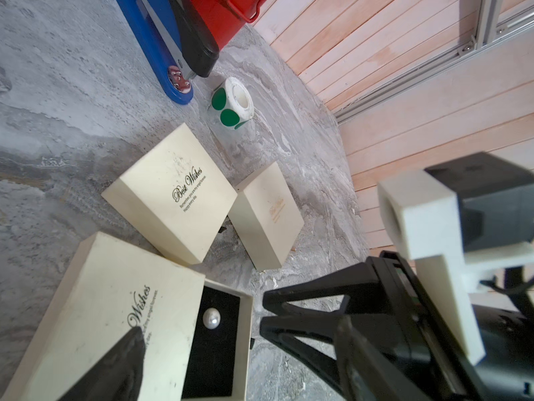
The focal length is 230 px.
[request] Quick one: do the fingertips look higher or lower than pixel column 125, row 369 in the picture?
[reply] Higher
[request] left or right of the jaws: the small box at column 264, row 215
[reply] Right
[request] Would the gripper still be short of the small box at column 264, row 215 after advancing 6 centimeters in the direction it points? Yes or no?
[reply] Yes
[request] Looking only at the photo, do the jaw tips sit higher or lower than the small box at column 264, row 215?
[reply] Lower
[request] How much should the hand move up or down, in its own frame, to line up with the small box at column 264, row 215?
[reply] 3.2 centimeters down
